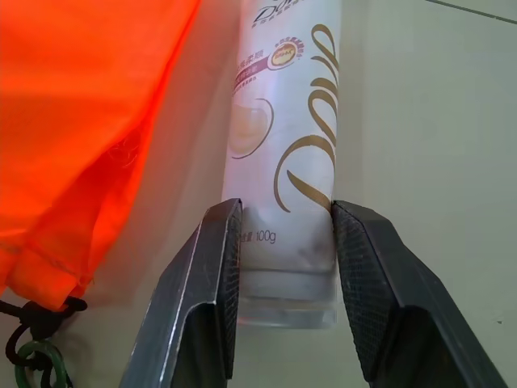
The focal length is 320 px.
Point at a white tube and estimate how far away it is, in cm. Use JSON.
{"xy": [280, 158], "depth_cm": 9.7}
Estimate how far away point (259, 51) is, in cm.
11.6
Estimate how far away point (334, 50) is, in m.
0.116
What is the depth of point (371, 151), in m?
0.137
